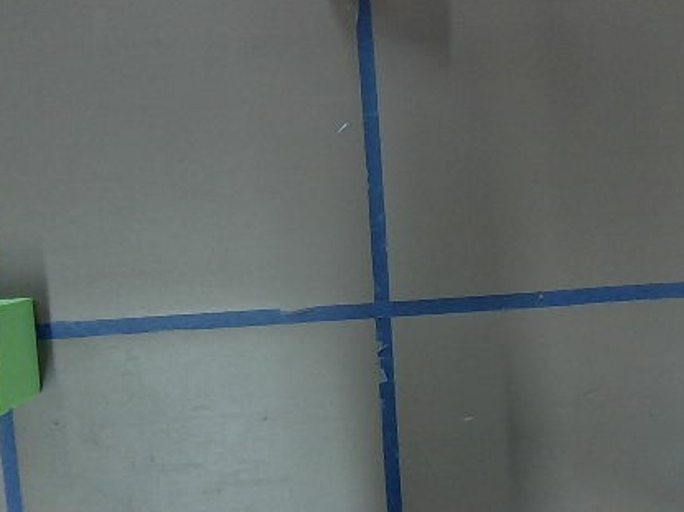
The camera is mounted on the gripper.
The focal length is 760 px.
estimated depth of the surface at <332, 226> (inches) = 18.7
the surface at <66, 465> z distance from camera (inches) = 18.8
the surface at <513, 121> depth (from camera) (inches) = 18.8
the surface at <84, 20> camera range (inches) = 18.5
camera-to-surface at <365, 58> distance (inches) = 18.7
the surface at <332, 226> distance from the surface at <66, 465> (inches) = 8.8
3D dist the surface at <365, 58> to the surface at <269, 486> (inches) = 10.8
